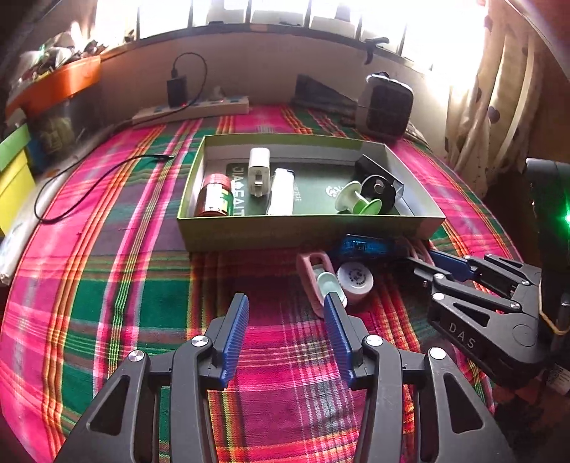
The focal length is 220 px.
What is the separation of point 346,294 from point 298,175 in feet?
0.50

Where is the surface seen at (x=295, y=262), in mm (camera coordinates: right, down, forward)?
(8, 15, 167)

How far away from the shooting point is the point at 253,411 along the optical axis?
0.10m

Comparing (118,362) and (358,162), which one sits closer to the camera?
(118,362)

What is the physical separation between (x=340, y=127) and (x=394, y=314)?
384 mm

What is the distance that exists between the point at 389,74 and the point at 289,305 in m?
0.65

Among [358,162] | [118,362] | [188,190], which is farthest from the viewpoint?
[358,162]

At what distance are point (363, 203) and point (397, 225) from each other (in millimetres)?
37

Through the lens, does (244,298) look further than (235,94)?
No

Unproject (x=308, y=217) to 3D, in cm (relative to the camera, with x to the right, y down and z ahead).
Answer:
(1.6, -1.7, 14.9)

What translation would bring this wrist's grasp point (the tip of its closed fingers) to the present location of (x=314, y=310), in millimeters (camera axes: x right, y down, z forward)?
(20, 10, 7)

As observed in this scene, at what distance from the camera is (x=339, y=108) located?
0.45 metres

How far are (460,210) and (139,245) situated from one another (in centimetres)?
41.1

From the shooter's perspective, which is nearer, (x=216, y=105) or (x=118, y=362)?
(x=118, y=362)

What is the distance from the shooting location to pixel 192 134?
0.31 metres

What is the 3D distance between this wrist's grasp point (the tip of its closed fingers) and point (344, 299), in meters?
0.04

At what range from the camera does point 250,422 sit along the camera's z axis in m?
0.09

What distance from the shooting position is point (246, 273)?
0.510 feet

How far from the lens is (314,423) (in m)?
0.09

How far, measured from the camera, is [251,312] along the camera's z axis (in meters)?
0.14

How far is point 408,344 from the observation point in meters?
0.13

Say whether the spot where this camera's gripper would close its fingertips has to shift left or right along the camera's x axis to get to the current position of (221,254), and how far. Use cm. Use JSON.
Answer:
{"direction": "left", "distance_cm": 4.8}

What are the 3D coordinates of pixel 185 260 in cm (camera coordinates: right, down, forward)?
(-7.6, 1.4, 15.6)

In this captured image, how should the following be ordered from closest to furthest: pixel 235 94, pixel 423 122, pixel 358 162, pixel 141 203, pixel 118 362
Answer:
1. pixel 118 362
2. pixel 141 203
3. pixel 358 162
4. pixel 235 94
5. pixel 423 122

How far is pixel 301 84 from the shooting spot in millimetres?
437

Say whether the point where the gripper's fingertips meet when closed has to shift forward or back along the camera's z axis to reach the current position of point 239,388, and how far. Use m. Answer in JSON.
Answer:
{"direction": "back", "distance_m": 0.026}

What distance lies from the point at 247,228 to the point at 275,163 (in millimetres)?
136
